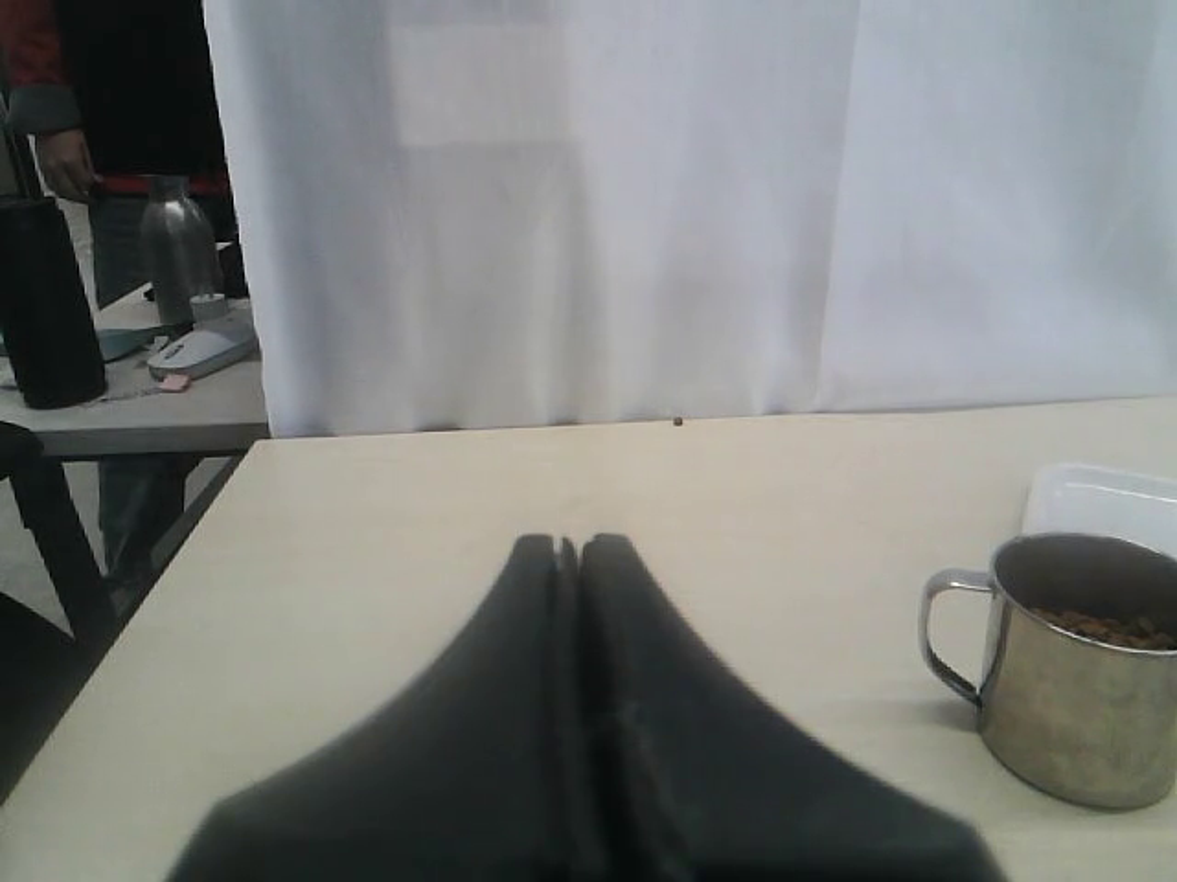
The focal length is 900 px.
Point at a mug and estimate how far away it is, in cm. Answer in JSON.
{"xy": [1076, 712], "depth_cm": 33.4}
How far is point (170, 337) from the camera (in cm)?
90.5
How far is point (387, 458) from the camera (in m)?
0.643
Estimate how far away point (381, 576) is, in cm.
50.9
